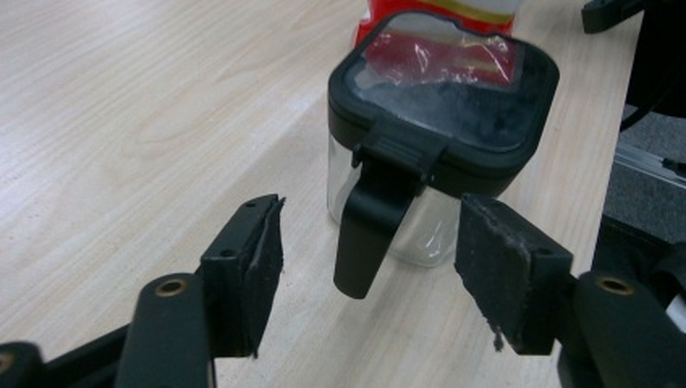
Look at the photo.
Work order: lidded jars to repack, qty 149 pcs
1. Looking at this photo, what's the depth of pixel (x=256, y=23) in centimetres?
29.3 centimetres
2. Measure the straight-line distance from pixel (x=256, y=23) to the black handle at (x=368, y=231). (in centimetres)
25.0 centimetres
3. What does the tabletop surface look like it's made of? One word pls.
Wood
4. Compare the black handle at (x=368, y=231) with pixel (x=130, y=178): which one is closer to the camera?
the black handle at (x=368, y=231)
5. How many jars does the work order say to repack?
The work order says to repack 149 pcs.
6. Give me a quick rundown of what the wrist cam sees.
A clear container with a black-rimmed lid and a black handle sits on a light wood-look table, between two black gripper fingers. Behind it is a partly visible shiny red item, and the table edge with some dark items and grey floor shows on the right.
